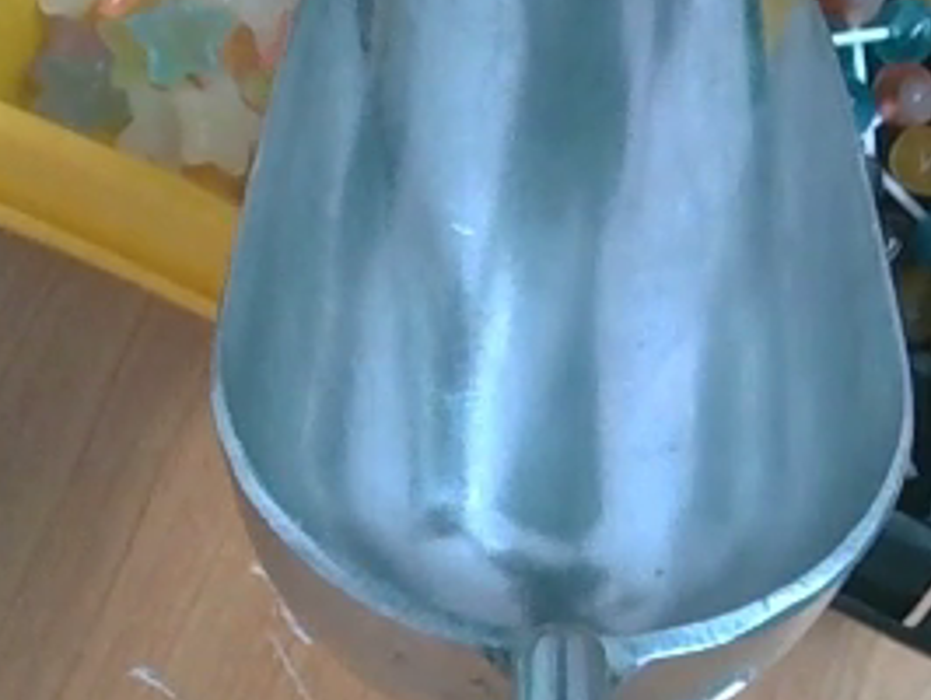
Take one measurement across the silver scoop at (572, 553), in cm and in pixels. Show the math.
Actual size ≈ 4.5 cm
Opposite edges: (250, 528), (840, 574)
Size in the image = sqrt((840 - 250)^2 + (574 - 528)^2) = 592 px
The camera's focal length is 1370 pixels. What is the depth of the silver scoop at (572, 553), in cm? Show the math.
Depth = focal length * actual size / size in the image = 1370 * 4.5 / 592 = 10.4 cm
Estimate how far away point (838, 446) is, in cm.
11.2
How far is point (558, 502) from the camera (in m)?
0.110
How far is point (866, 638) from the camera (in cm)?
28.4
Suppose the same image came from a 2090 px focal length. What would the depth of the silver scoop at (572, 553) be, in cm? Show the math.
Depth = focal length * actual size / size in the image = 2090 * 4.5 / 592 = 15.9 cm
